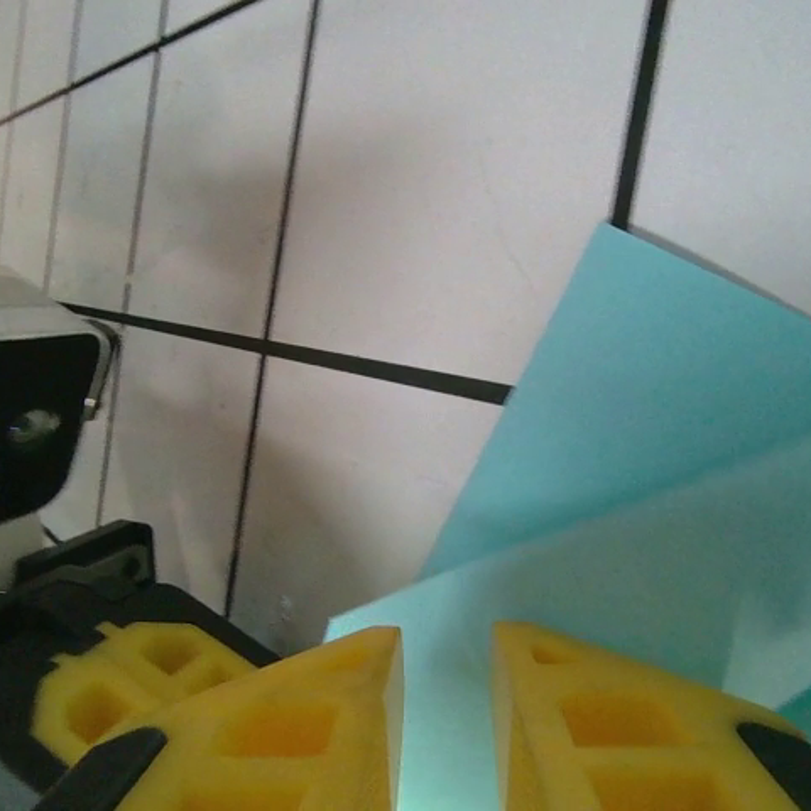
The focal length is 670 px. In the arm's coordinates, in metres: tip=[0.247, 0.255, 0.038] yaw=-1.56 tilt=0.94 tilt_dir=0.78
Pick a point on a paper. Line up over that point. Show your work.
Paper: at (669, 372)
Where the gripper would land: (555, 633)
Gap right in the picture ≈ 0.024 m
Gap up in the picture ≈ 0.040 m
Picture right, in the arm's axes = (cos(yaw), sin(yaw)) = (cos(-1.56), sin(-1.56)) = (0.011, -1.000)
Picture up, in the arm's axes = (-sin(yaw), cos(yaw)) = (1.000, 0.011)
Move = gap right * picture right + gap up * picture up = 0.024 * (0.011, -1.000) + 0.040 * (1.000, 0.011) = (0.040, -0.024) m
Goal = tip + move = (0.247, 0.255) + (0.040, -0.024) = (0.287, 0.231) m
Length of the move = sqrt(0.040^2 + (-0.024)^2) = 0.047 m
Lined up to begin with (within 0.02 m)? 0.047 >= 0.02, so no
